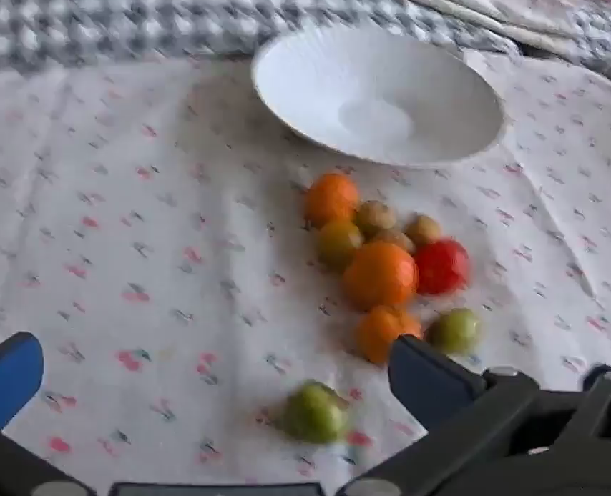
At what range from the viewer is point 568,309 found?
1.104 ft

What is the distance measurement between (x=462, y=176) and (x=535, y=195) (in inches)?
2.64

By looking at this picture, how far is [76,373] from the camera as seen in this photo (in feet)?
0.869

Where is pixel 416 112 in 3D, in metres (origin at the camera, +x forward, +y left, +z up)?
(0.459, -0.102, 0.119)

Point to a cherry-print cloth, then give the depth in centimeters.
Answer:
(79, 233), 33.1 centimeters

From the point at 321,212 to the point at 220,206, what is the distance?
7.0 cm

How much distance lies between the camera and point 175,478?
0.779 feet

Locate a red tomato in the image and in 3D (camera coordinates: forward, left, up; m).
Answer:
(441, 267), at (0.320, -0.084, -0.013)

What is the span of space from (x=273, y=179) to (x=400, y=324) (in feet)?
0.499

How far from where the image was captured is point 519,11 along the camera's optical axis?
56.5cm

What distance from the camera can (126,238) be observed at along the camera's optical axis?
33.4 centimetres

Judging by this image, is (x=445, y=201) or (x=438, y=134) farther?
(x=438, y=134)

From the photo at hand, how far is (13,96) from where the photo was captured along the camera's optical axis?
0.422 m

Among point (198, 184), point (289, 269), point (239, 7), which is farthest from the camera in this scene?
point (239, 7)

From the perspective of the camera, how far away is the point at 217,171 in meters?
0.384

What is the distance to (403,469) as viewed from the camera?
0.232 feet

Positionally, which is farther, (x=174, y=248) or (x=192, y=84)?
(x=192, y=84)

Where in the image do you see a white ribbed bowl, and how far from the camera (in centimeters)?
(379, 106), 46.4 centimeters

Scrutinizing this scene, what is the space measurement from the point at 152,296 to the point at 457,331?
0.590 feet

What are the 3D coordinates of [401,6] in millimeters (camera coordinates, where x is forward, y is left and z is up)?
(534, -112, 259)
